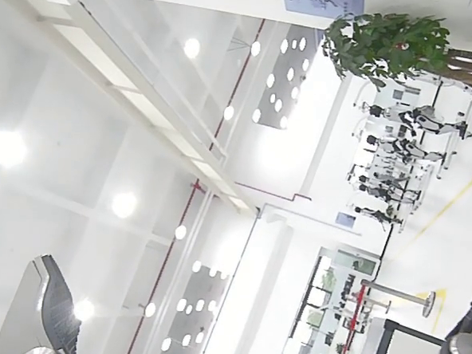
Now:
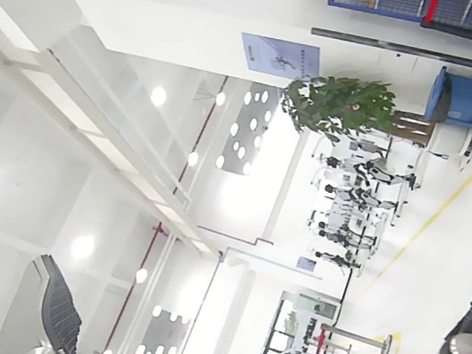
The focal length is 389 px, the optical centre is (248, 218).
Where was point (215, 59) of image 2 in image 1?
[251, 2]
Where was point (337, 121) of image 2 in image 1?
[383, 64]
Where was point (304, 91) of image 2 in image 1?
[347, 31]
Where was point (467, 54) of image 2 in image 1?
out of view
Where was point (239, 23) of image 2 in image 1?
out of view
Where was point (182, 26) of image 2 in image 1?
out of view
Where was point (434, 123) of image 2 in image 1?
out of view
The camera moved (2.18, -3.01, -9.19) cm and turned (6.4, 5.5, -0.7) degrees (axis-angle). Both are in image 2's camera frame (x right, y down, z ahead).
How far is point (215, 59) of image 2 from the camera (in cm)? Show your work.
Match in image 1: (251, 2)
Lens distortion: too large to triangulate
Estimated depth ≈ 451.7 cm
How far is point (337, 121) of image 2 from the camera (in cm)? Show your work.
Match in image 1: (383, 64)
Lens distortion: too large to triangulate
Estimated depth ≈ 382.3 cm
